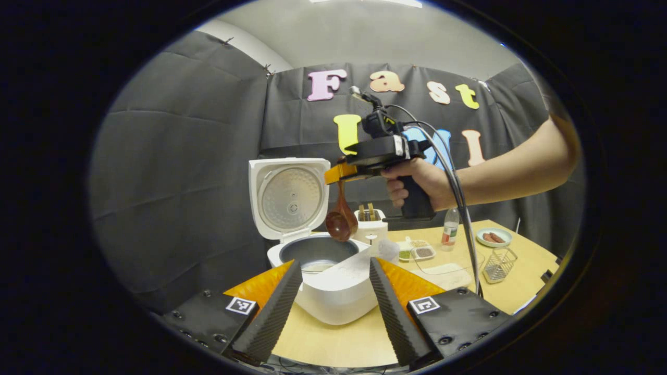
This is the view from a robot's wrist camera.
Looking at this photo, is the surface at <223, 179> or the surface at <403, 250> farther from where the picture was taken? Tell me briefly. I think the surface at <223, 179>.
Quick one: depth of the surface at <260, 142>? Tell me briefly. Somewhere near 984 mm.
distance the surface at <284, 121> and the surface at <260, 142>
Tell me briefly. Approximately 225 mm.
